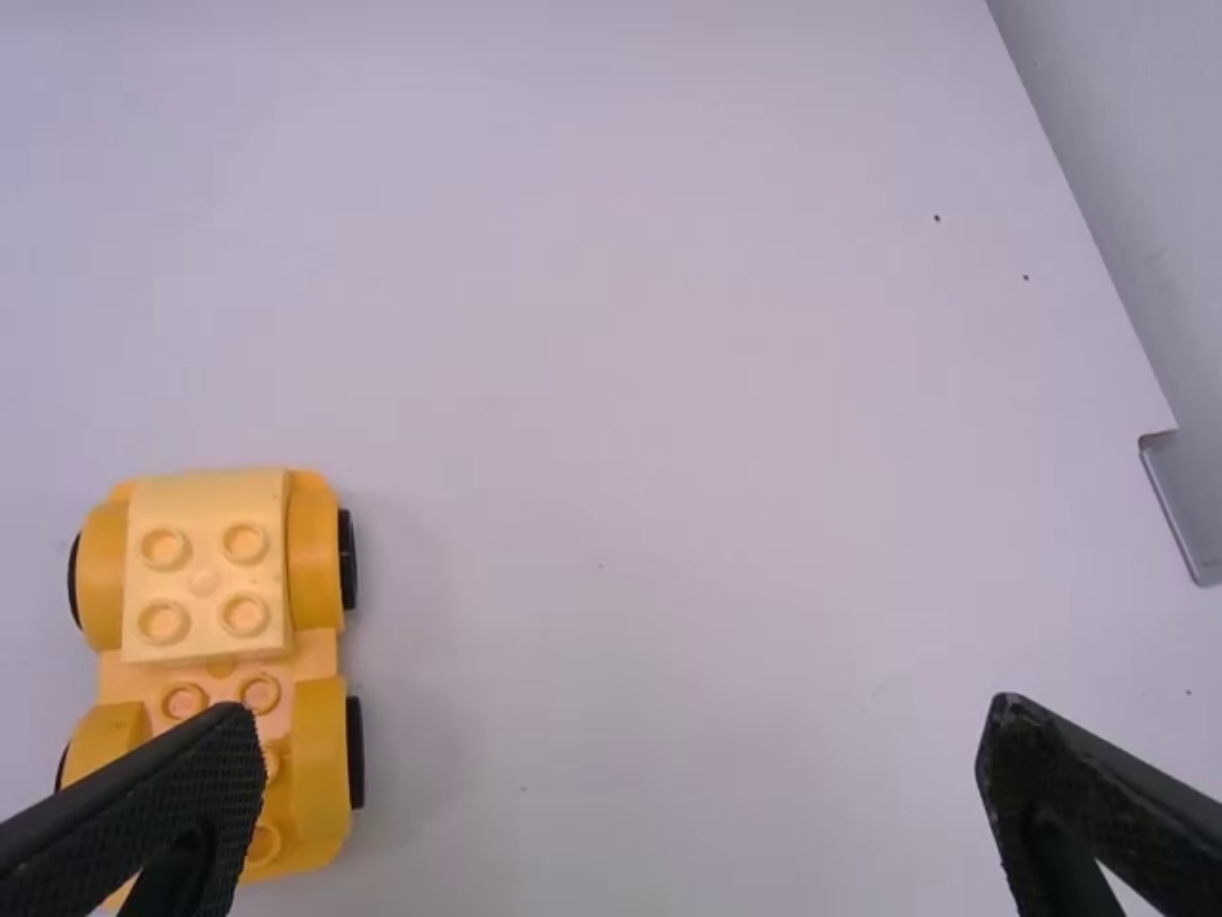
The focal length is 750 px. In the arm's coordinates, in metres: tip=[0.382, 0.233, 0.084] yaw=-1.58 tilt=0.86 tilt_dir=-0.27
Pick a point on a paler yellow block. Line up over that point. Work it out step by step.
Paler yellow block: at (210, 577)
Spot straight below the gripper: (490, 750)
Gap right in the picture ≈ -0.068 m
Gap up in the picture ≈ 0.035 m
Picture right, in the arm's axes = (cos(yaw), sin(yaw)) = (cos(-1.58), sin(-1.58)) = (-0.009, -1.000)
Picture up, in the arm's axes = (-sin(yaw), cos(yaw)) = (1.000, -0.009)
Move = gap right × picture right + gap up × picture up = -0.068 × (-0.009, -1.000) + 0.035 × (1.000, -0.009) = (0.036, 0.068) m
New position = tip + move = (0.382, 0.233) + (0.036, 0.068) = (0.418, 0.301) m
Distance to move = √(0.036² + 0.068²) = 0.077 m
Already lined up (within 0.02 m)? 0.077 ≥ 0.02, so no
